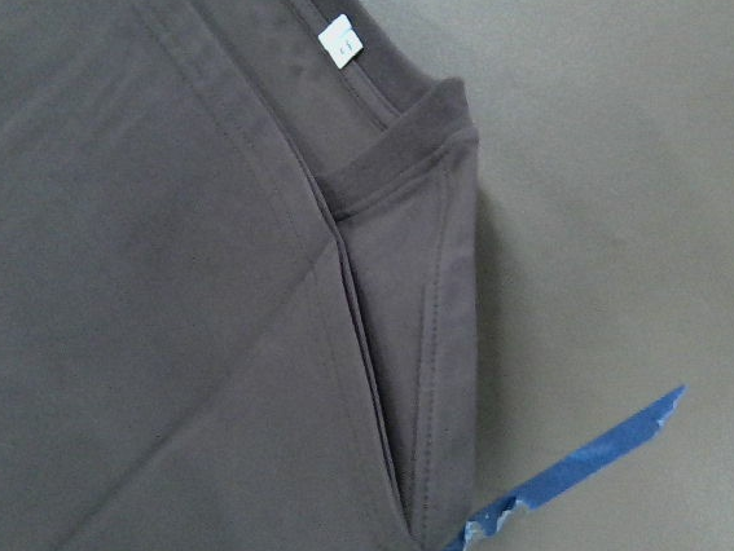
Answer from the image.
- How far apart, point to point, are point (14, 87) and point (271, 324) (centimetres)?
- Around 18 centimetres, point to point.
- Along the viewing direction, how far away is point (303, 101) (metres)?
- The camera is 0.25 metres from point (303, 101).
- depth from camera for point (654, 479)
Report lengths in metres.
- Looks like 0.21 metres.
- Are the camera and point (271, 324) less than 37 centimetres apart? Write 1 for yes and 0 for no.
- 1
